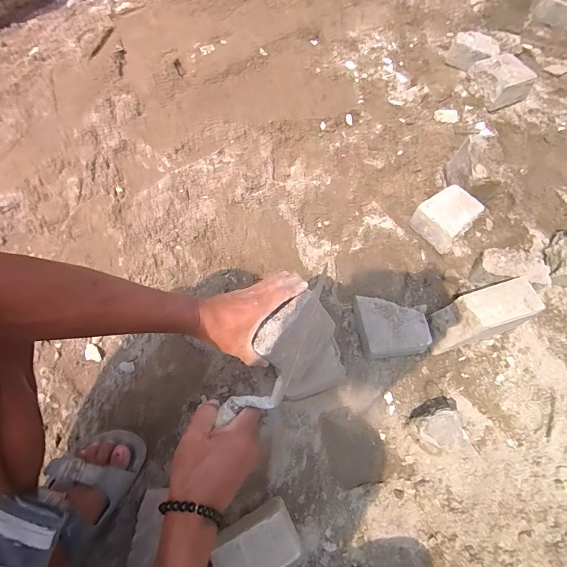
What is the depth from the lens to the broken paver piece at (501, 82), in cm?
85.3
